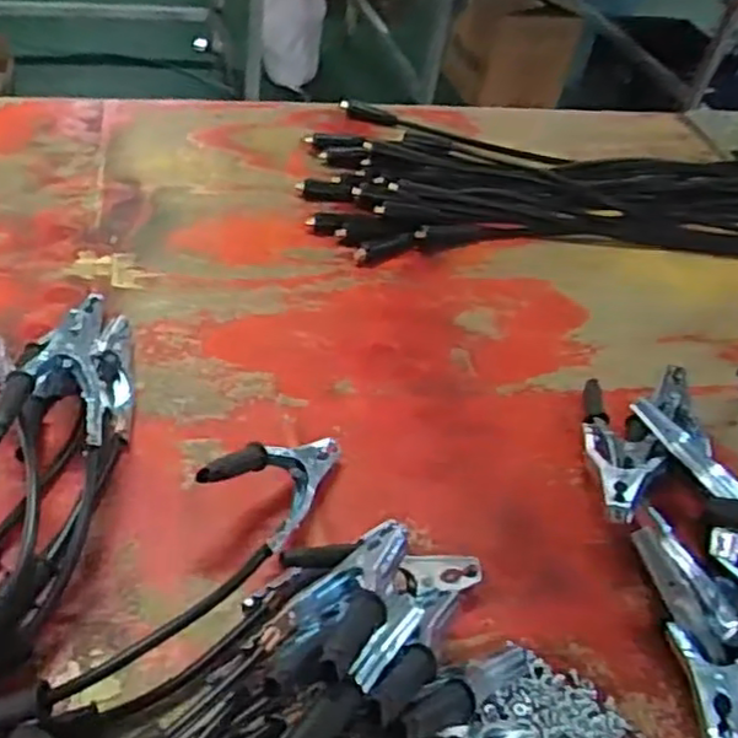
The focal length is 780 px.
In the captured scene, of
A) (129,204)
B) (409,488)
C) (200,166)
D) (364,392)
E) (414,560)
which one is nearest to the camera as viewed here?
(414,560)

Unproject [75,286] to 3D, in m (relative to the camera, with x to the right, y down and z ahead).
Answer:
(-0.308, -0.087, 0.793)

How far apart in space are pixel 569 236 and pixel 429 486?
0.505 m

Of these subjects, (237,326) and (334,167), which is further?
(334,167)

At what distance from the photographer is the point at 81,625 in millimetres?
529

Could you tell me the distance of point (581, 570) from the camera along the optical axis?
64.0 centimetres

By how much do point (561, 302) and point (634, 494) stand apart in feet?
0.966

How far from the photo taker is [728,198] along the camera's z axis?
42.83 inches

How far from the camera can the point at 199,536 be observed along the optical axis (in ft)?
1.966

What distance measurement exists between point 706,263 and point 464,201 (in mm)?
322

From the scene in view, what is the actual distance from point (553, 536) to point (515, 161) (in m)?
0.585

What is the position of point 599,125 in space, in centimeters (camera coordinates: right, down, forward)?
(36.7, -38.9, 128.2)

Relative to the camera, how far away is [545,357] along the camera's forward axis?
2.677 feet

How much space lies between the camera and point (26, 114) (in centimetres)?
102.6

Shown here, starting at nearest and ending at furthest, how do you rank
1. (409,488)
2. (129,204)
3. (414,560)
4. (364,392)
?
(414,560) < (409,488) < (364,392) < (129,204)

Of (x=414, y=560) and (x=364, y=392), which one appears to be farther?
(x=364, y=392)

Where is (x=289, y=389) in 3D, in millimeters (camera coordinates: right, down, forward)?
(-77, 20, 739)

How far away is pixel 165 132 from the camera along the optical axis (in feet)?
3.534

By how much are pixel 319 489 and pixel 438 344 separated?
10.02 inches

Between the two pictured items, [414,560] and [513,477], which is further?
[513,477]

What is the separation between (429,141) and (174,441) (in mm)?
626

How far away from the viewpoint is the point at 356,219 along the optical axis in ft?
3.048

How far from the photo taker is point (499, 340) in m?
0.822
